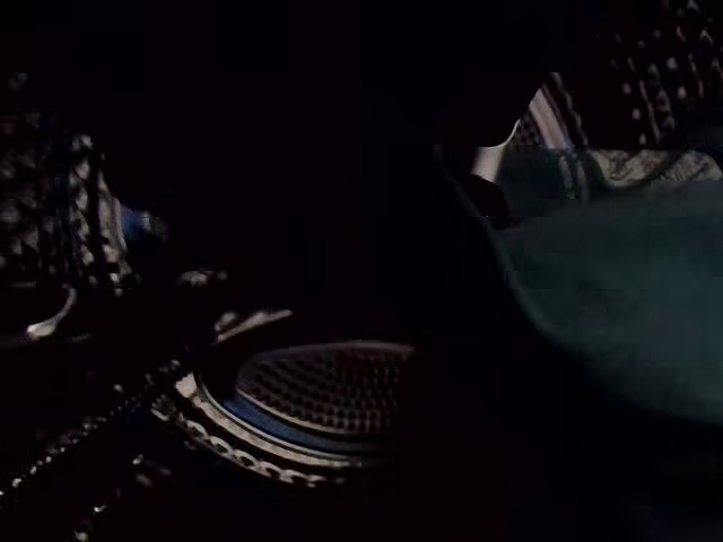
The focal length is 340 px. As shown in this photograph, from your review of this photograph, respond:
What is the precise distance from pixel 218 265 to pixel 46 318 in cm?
6.3

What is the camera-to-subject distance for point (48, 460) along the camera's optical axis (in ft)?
0.353

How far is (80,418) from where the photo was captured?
0.396 ft

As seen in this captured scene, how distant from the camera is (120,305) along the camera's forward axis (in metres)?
0.140

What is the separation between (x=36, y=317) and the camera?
0.124 metres

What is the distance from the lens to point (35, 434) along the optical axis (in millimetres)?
109

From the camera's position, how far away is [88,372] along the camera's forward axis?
128mm

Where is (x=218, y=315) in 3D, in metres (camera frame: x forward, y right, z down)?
(0.151, -0.059, 0.014)

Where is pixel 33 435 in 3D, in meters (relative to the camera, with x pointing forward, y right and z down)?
(0.108, -0.102, 0.049)

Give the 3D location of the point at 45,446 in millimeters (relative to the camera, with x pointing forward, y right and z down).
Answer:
(109, -99, 53)

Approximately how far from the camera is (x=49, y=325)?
4.95 inches

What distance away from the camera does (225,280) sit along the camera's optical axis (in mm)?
146

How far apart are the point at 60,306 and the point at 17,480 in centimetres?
5.9

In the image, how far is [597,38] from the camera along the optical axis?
0.126 metres
